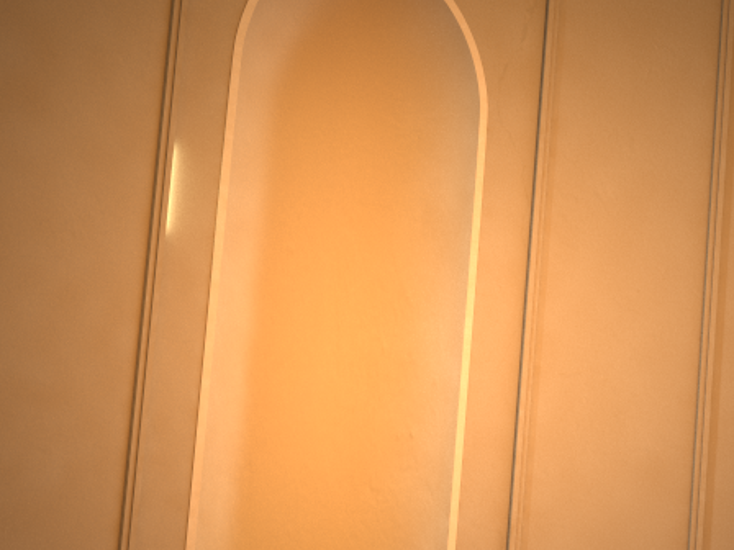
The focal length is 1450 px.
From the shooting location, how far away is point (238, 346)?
4963mm

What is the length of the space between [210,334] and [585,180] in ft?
4.93

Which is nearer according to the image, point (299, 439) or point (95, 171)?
point (95, 171)

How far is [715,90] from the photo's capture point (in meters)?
5.24

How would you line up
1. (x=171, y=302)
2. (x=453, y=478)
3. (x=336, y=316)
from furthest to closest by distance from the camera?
(x=336, y=316)
(x=453, y=478)
(x=171, y=302)

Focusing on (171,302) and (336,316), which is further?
(336,316)

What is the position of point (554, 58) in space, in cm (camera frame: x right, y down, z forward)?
(66, -75, 511)

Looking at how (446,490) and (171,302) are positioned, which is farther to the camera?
(446,490)

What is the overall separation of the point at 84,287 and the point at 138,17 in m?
0.82

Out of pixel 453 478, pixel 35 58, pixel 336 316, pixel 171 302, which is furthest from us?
pixel 336 316

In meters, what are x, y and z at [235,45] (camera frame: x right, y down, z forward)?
(-0.40, -0.71, 4.56)

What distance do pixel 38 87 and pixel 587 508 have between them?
229 cm

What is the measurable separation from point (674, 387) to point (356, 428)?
3.70 ft

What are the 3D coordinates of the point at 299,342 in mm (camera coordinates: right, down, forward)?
(-238, 240, 5106)

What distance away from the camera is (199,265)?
14.5 ft

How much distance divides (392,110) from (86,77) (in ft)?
4.49

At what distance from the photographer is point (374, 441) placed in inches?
199

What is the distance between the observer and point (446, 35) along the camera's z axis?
5078 millimetres

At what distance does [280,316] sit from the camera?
5091 mm

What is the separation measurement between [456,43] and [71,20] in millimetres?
1445

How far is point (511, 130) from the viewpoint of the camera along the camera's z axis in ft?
16.5

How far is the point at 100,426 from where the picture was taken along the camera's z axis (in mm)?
4163

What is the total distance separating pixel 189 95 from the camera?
14.6 ft
